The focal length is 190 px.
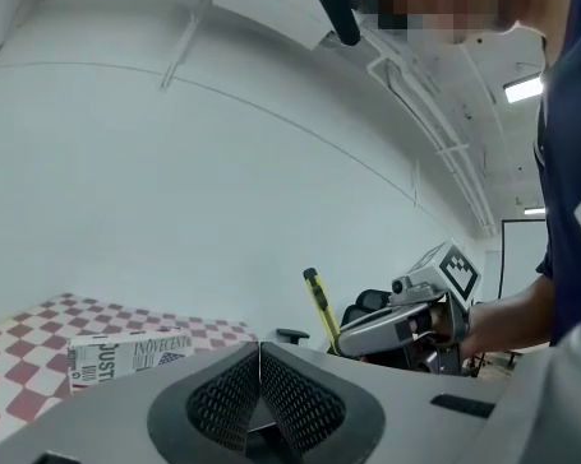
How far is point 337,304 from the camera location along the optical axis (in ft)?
4.641

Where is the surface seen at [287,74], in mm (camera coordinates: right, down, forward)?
(20, -1221, 1284)

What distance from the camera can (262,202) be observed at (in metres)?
1.137

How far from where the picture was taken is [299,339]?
1.237 metres

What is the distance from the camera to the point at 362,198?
159.5cm

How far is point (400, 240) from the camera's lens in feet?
6.234

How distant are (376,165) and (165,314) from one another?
2.003 m

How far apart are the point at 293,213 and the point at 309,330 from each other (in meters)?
0.827

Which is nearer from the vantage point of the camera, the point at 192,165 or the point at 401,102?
the point at 192,165

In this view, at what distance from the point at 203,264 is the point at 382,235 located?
1.529 m

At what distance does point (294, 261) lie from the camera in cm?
123.2

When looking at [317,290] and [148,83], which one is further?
[148,83]

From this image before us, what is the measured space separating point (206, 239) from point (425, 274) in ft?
3.166

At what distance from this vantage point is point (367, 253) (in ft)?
5.270

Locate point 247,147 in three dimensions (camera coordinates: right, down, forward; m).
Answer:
(-0.251, -0.520, 1.103)

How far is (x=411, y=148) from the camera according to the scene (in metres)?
2.134

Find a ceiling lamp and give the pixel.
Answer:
(522,87)
